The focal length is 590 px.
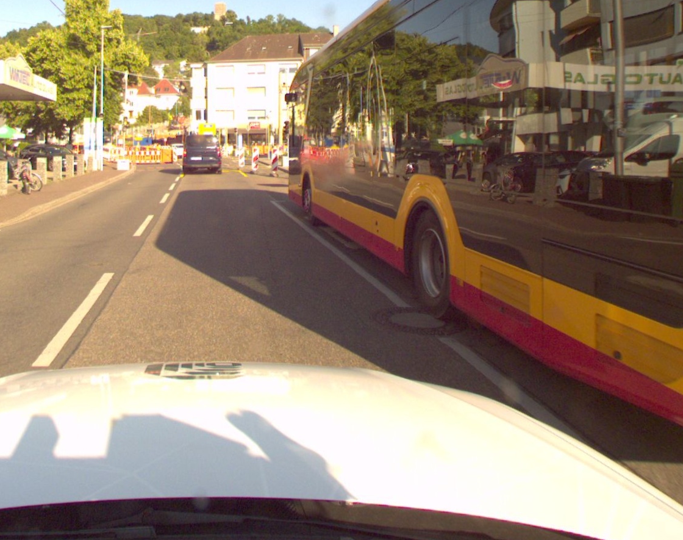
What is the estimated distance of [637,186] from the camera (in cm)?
305

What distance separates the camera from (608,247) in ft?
10.7

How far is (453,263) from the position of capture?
200 inches

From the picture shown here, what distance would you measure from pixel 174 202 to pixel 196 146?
12935mm

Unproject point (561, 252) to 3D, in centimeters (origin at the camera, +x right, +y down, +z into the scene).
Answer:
(112, -13, 368)

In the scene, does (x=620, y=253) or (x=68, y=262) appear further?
(x=68, y=262)

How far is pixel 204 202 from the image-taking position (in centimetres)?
1510

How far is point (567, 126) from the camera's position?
3.89m

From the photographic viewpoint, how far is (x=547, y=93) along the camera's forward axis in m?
3.73

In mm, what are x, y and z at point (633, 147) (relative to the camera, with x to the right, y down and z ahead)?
(1340, -611, 3243)

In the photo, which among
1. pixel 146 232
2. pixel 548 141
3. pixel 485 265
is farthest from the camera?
pixel 146 232

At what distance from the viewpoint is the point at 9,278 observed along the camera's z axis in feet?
20.3

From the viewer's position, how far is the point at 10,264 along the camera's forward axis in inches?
269

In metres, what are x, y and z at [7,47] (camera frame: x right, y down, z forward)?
(-36.22, -23.05, 55.25)

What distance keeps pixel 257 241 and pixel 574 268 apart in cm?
611

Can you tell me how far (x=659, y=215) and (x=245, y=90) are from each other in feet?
252

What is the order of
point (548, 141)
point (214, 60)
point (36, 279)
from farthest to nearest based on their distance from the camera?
point (214, 60) > point (36, 279) > point (548, 141)

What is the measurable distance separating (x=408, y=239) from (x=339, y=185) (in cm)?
277

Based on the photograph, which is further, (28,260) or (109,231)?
(109,231)

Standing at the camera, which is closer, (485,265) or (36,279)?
(485,265)

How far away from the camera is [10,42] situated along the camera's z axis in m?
55.2

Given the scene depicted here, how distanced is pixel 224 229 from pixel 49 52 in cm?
3588

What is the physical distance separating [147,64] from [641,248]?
4314cm
